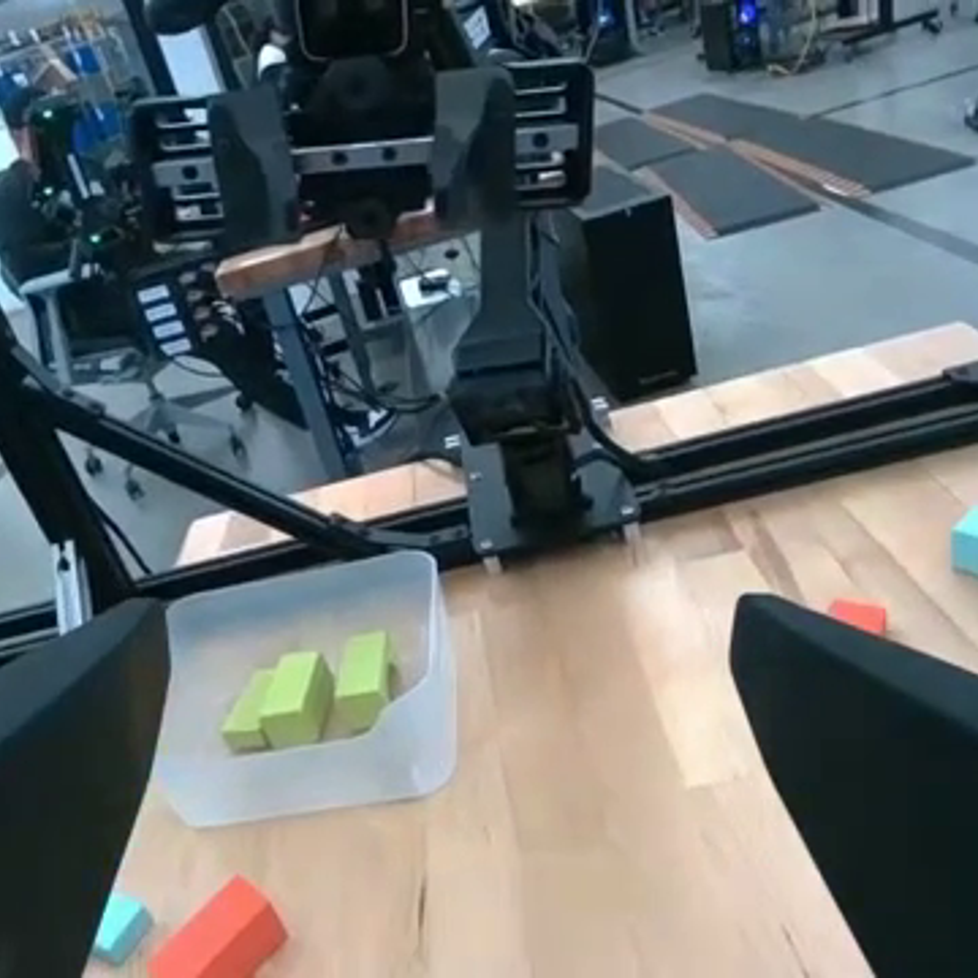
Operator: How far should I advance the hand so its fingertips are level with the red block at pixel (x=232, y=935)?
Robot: 8.6 in
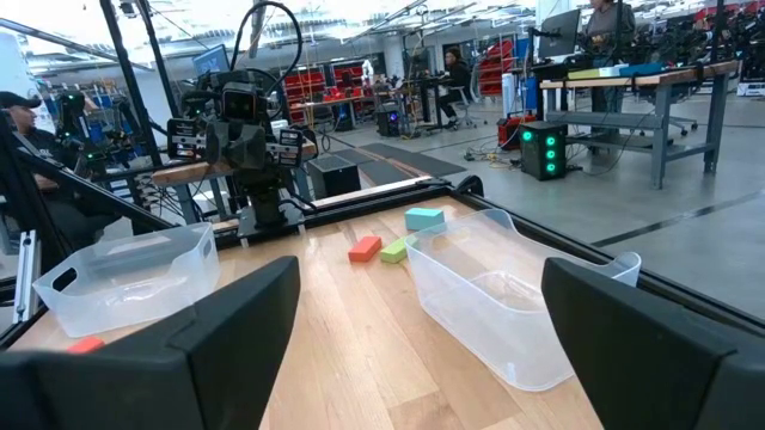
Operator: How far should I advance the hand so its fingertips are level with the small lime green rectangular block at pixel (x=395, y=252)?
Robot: 15.6 in
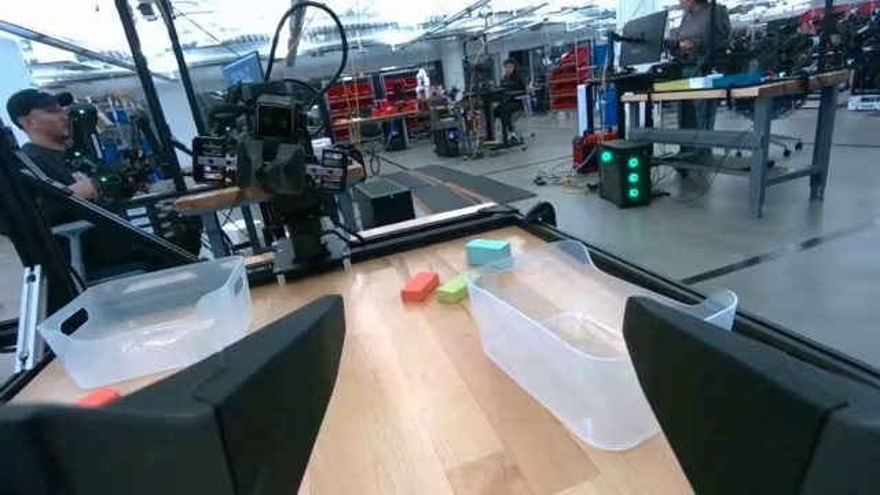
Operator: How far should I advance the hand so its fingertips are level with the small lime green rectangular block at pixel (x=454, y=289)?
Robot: 15.8 in
